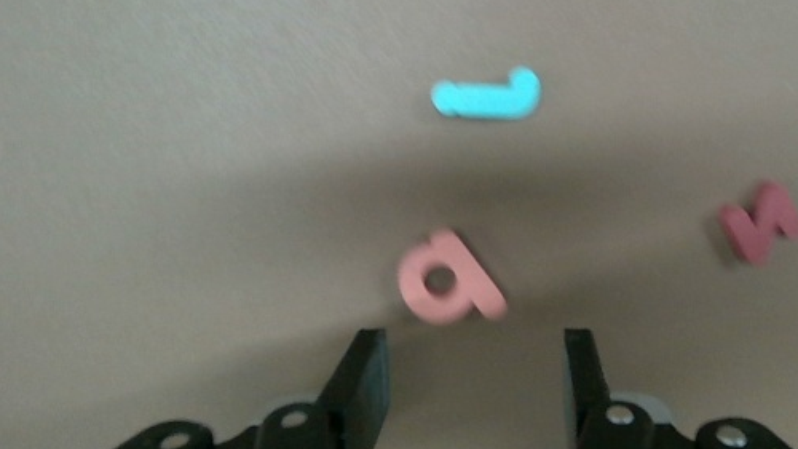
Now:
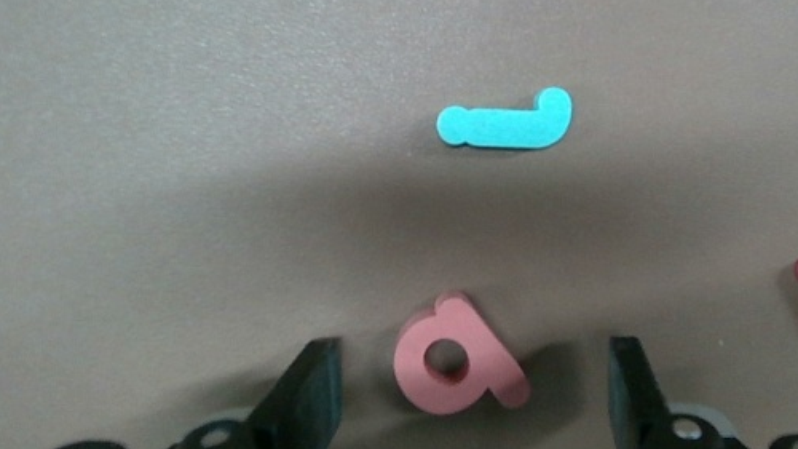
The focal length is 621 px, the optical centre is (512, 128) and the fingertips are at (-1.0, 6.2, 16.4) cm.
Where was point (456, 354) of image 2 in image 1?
[448, 278]
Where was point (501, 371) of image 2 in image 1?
[484, 292]
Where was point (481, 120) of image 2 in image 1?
[468, 97]
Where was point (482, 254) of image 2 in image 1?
[468, 201]
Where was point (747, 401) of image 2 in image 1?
[679, 322]
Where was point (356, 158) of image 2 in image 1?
[370, 126]
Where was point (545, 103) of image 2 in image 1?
[518, 82]
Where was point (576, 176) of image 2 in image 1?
[544, 148]
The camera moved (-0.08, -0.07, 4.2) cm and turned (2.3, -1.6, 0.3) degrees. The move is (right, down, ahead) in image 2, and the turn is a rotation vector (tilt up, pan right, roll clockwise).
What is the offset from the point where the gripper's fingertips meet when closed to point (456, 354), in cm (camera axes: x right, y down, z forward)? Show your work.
Same point in image 1: (448, 278)
Lens distortion: small
Without the rotation = (448, 278) rotated by (-2.3, 1.6, -0.3) degrees = (466, 305)
Disparity in y = 305 - 354 = -49 px
Pixels from centre = 305 - 128 = 177 px
Depth = (focal length × move down - pixels from centre × move ahead) / disparity = (621 × (-0.07) - 177 × 4.2) / (-49) = (-43.47 - 743.4) / (-49) = -786.87 / (-49) = 16.1 cm
Right of the camera = (x - centre x) × depth / focal length = (456 - 512) × 16.1 / 621 = -1.5 cm
Down from the camera = (y - centre y) × depth / focal length = (354 - 128) × 16.1 / 621 = 5.9 cm
Offset = (right, down, depth) - fingertips = (-1.5, 5.9, 16.1) - (-1.0, 6.2, 16.4) = (-0.5, -0.3, -0.3) cm
If I closed now, would that point be between the fingertips? yes
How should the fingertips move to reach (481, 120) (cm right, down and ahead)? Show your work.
Same point in image 1: (468, 97)
Lens distortion: small
Without the rotation = (468, 97) rotated by (-2.3, 1.6, -0.3) degrees = (485, 122)
Disparity in x = 485 - 481 = 4 px, too small to triangulate
Estimated depth ≈ 15.0 cm
Right of the camera = (x - centre x) × depth / focal length = (481 - 512) × 15.0 / 621 = -0.7 cm
Down from the camera = (y - centre y) × depth / focal length = (120 - 128) × 15.0 / 621 = -0.2 cm
Offset = (right, down, depth) - fingertips = (-0.7, -0.2, 15.0) - (-1.0, 6.2, 16.4) = (0.3, -6.4, -1.4) cm
If I closed now, would that point be between the fingertips? no
